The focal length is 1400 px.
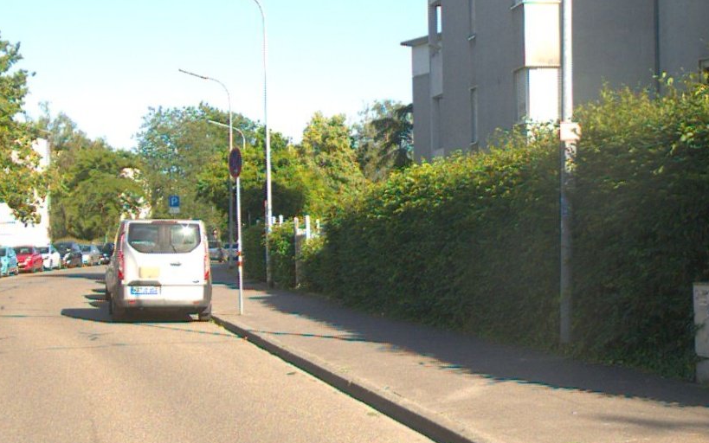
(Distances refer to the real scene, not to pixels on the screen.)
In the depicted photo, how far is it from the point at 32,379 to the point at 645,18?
21.6 meters

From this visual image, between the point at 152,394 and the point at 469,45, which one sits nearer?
the point at 152,394

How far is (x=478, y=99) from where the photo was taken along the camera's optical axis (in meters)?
37.8

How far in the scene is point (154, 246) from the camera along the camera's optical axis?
27.3m

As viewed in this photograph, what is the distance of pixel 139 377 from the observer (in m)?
16.1

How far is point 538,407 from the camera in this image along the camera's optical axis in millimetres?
11443

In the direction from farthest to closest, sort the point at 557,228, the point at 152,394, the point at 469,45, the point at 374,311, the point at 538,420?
the point at 469,45 → the point at 374,311 → the point at 557,228 → the point at 152,394 → the point at 538,420

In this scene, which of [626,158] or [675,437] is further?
[626,158]

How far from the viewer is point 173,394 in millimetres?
14066

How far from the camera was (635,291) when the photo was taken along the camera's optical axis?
1428cm

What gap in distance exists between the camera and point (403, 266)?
24.1m

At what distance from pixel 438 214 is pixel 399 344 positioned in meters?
4.07

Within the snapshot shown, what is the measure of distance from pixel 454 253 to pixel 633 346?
22.1ft

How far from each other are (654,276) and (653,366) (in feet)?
2.84

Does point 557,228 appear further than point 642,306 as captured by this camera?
Yes

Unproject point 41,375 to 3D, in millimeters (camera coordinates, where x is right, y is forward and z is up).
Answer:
(-3614, 16239, -1711)

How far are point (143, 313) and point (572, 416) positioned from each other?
808 inches

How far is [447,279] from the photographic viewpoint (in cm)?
2122

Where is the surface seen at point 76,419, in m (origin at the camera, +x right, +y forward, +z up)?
(-2.44, 12.34, -1.66)

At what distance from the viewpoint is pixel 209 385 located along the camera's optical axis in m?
15.1

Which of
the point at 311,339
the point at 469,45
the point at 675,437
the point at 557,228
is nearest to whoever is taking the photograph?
the point at 675,437

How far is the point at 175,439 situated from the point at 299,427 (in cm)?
116

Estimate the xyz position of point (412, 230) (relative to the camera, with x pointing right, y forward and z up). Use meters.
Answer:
(1.00, 23.94, -0.15)
